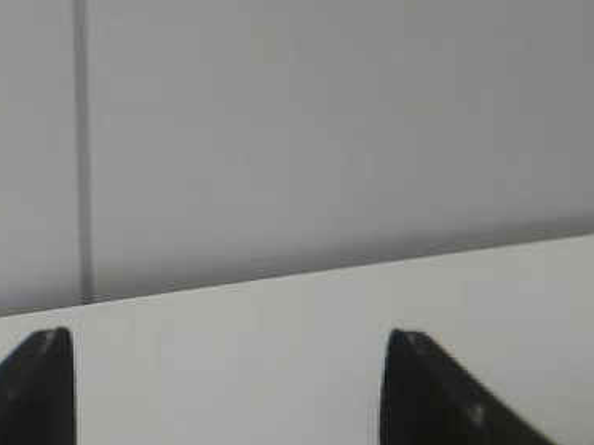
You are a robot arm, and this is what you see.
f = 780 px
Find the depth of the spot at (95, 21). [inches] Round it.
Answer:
Maybe 16 in.
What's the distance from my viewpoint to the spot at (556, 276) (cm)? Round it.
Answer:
I'd estimate 53 cm.
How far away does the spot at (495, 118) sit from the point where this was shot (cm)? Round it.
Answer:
About 52 cm.
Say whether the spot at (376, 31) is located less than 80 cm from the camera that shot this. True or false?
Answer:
True
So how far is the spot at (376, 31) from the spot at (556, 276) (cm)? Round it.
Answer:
Just about 20 cm.
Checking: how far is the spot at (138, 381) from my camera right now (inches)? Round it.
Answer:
Depth: 16 in.
